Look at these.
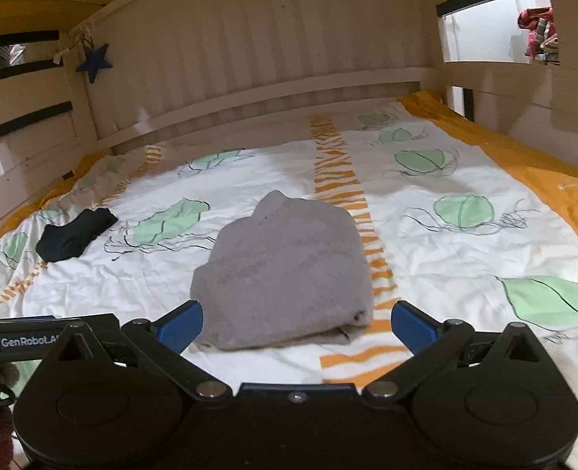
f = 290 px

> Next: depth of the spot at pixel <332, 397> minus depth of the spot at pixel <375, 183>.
Approximately -21.1 inches
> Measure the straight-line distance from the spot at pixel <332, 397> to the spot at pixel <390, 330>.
Approximately 9.5 inches
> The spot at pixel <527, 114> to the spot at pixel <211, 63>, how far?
Approximately 52.0 inches
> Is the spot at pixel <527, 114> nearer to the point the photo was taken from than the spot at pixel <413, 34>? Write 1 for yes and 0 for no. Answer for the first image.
1
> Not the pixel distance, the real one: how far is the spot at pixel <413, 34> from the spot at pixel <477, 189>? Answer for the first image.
Approximately 41.1 inches
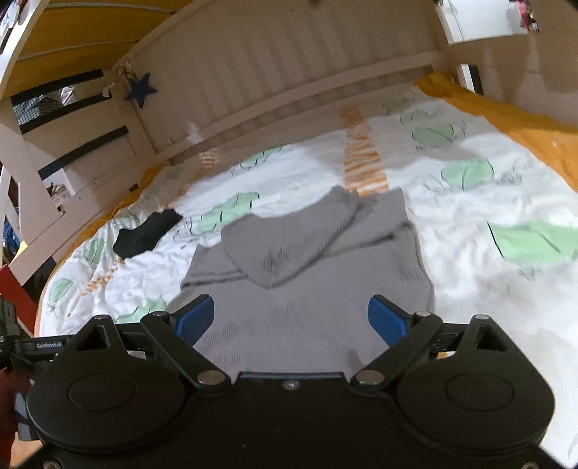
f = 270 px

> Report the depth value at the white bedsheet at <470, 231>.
Approximately 11.4 inches
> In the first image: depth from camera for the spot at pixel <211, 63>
Approximately 47.3 inches
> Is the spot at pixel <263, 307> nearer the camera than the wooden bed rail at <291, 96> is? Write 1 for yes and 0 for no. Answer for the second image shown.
1
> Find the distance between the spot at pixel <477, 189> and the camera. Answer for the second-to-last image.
Approximately 18.8 inches
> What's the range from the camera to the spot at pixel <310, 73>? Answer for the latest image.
Approximately 47.9 inches
